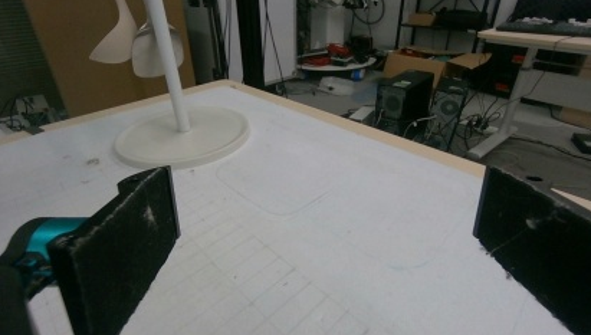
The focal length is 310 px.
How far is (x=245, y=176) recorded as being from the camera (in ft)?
1.340

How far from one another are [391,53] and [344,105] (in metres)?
0.629

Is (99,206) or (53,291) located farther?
(99,206)

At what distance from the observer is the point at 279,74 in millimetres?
2533

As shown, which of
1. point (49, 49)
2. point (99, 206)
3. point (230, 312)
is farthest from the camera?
point (49, 49)

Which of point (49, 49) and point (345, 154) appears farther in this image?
point (49, 49)

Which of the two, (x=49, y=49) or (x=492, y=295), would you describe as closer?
(x=492, y=295)

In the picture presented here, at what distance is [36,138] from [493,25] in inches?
123.80

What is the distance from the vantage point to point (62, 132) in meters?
0.537

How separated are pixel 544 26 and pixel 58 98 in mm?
2817

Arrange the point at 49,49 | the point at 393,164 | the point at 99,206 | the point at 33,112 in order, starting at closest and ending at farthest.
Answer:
1. the point at 99,206
2. the point at 393,164
3. the point at 49,49
4. the point at 33,112

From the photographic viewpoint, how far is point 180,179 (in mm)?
404

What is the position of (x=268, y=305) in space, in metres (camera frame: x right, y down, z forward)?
(-0.022, 0.110, 0.248)

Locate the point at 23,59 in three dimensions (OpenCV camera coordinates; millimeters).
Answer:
(-1760, -698, 1984)

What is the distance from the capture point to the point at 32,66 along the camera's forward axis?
2.021 metres

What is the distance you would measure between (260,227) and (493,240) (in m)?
0.261

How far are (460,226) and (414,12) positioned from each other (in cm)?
323.4

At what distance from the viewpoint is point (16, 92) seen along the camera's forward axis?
6.601 ft

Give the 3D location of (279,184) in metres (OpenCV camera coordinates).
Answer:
(-0.020, 0.021, 0.390)

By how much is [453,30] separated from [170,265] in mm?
3210

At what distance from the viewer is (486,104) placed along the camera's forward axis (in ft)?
7.696

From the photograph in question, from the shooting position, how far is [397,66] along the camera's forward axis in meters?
2.515

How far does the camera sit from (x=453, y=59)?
235.0 centimetres
